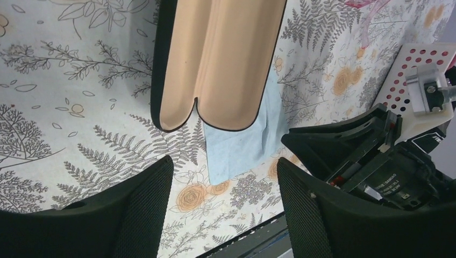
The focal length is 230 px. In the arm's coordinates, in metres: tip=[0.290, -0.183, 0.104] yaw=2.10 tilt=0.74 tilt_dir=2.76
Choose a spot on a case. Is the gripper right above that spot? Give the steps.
Case: at (215, 40)
Going straight down, the gripper lands at: (177, 123)
Offset right in the image ≈ 0.054 m
Offset up in the image ≈ 0.065 m
Image right, in the arm's axes = (cos(yaw), sin(yaw)) = (cos(2.10), sin(2.10)) = (-0.505, 0.863)
Image up, in the arm's axes = (-sin(yaw), cos(yaw)) = (-0.863, -0.505)
Move = offset right · image right + offset up · image up = 0.054 · (-0.505, 0.863) + 0.065 · (-0.863, -0.505) = (-0.083, 0.014) m
Goal = tip + move = (0.290, -0.183) + (-0.083, 0.014) = (0.207, -0.169) m
Distance to move = √((-0.083)² + 0.014²) = 0.084 m
Lined up (within 0.02 m)? 0.084 ≥ 0.02, so no
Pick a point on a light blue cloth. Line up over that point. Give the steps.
Light blue cloth: at (240, 150)
Going straight down, the gripper lands at: (177, 123)
Offset right in the image ≈ 0.089 m
Offset up in the image ≈ -0.067 m
Image right, in the arm's axes = (cos(yaw), sin(yaw)) = (cos(2.10), sin(2.10)) = (-0.505, 0.863)
Image up, in the arm's axes = (-sin(yaw), cos(yaw)) = (-0.863, -0.505)
Move = offset right · image right + offset up · image up = 0.089 · (-0.505, 0.863) + (-0.067) · (-0.863, -0.505) = (0.013, 0.111) m
Goal = tip + move = (0.290, -0.183) + (0.013, 0.111) = (0.303, -0.072) m
Distance to move = √(0.013² + 0.111²) = 0.112 m
Already lined up (within 0.02 m)? 0.112 ≥ 0.02, so no
